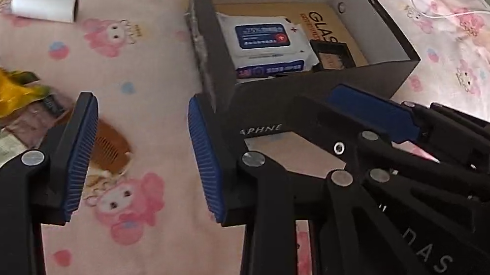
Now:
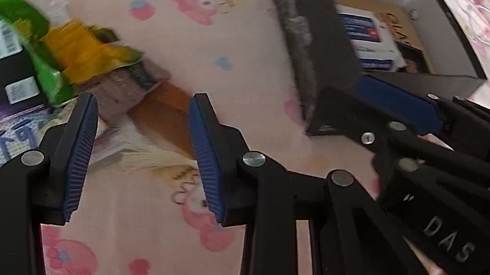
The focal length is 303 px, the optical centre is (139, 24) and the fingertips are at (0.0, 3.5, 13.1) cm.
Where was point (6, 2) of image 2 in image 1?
out of view
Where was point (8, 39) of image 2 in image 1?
out of view
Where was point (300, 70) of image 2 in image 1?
[205, 85]
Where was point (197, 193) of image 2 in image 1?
[107, 197]
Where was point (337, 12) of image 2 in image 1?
[224, 27]
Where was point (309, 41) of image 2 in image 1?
[206, 58]
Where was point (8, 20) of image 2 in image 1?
out of view
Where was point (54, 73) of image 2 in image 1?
out of view
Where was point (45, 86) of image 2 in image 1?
out of view
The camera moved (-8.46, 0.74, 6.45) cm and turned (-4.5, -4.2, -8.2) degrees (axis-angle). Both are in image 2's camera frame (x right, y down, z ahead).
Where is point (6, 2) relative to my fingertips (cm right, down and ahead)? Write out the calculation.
In image 1: out of view, so can't triangulate
Estimated depth ≈ 23.4 cm
Right of the camera ≈ -11.1 cm
Down from the camera ≈ -1.8 cm
From the fingertips = (right, down, depth) - fingertips = (-11.1, -1.8, 23.4) - (0.0, 3.5, 13.1) = (-11.1, -5.3, 10.3) cm
Between the fingers? no
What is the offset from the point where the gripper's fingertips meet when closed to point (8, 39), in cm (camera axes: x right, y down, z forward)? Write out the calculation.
In image 1: out of view, so can't triangulate
Estimated depth ≈ 26.2 cm
Right of the camera ≈ -12.1 cm
Down from the camera ≈ 1.4 cm
From the fingertips = (right, down, depth) - fingertips = (-12.1, 1.4, 26.2) - (0.0, 3.5, 13.1) = (-12.1, -2.1, 13.1) cm
Between the fingers? no
